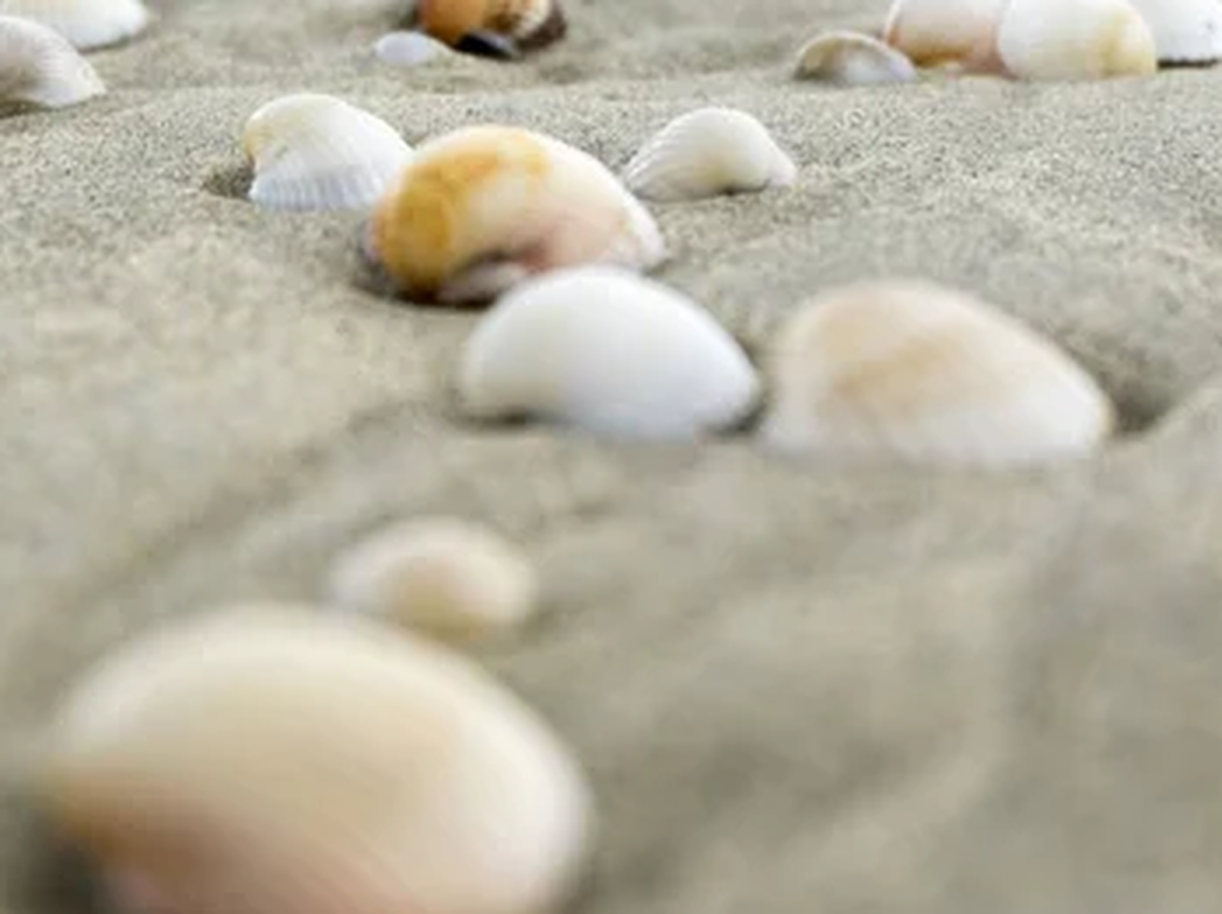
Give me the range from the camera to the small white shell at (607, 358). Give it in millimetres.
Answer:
328
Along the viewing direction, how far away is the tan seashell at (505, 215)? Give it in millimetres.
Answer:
364
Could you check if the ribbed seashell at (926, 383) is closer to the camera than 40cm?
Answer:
yes
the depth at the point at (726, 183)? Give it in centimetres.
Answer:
40.4
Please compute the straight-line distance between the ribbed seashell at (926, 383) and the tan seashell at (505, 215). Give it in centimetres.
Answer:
6.7
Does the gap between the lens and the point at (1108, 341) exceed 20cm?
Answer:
yes
